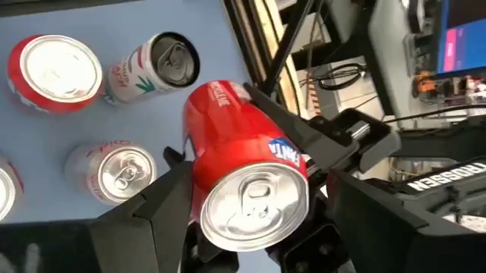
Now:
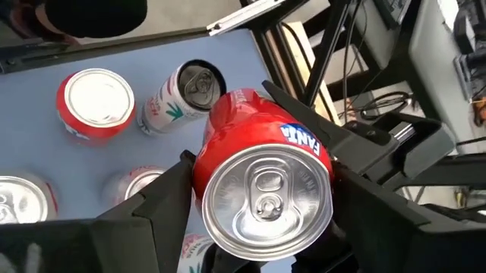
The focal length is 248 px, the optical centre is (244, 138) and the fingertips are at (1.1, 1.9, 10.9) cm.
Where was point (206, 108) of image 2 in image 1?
[179, 84]
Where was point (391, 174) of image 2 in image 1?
[349, 168]
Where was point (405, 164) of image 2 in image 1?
[361, 162]
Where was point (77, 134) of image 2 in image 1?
[36, 107]
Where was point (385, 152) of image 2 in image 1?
[347, 152]
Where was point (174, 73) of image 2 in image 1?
[145, 45]
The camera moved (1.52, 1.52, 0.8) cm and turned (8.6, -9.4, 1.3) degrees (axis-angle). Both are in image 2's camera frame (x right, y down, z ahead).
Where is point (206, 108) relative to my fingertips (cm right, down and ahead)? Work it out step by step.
Same point in image 1: (179, 84)
Lens distortion: small
With the camera's turn undone = (179, 84) rotated by (-8.6, 9.4, -1.3) degrees = (221, 124)
Parallax in y = 124 − 108 = 16 px
Pixels from centre = 124 − 138 = -14 px
Depth = (focal length × move down − pixels from centre × move ahead) ÷ parallax = (248 × 1.52 − (-14) × 0.8) ÷ 16 = (376.96 − (-11.2)) ÷ 16 = 388.16 ÷ 16 = 24.3 cm
Right of the camera = (x − centre x) × depth ÷ focal length = (206 − 244) × 24.3 ÷ 248 = -3.7 cm
Down from the camera = (y − centre y) × depth ÷ focal length = (108 − 138) × 24.3 ÷ 248 = -2.9 cm
Offset = (right, down, depth) − fingertips = (-3.7, -2.9, 24.3) − (1.1, 1.9, 10.9) = (-4.8, -4.8, 13.4) cm
Is that point where the fingertips would close? no
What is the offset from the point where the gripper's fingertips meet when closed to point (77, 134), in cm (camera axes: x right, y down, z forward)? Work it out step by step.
Same point in image 1: (36, 107)
Lens distortion: small
With the camera's turn undone = (36, 107) rotated by (-8.6, 9.4, -1.3) degrees = (98, 150)
Parallax in x = 98 − 77 = 21 px
Pixels from centre = 98 − 244 = -146 px
Depth = (focal length × move right − pixels from centre × move ahead) ÷ parallax = (248 × 1.52 − (-146) × 0.8) ÷ 21 = (376.96 − (-116.8)) ÷ 21 = 493.76 ÷ 21 = 23.5 cm
Right of the camera ≈ -16.0 cm
Down from the camera ≈ -0.3 cm
Offset = (right, down, depth) − fingertips = (-16.0, -0.3, 23.5) − (1.1, 1.9, 10.9) = (-17.1, -2.2, 12.6) cm
Is that point where the fingertips would close? no
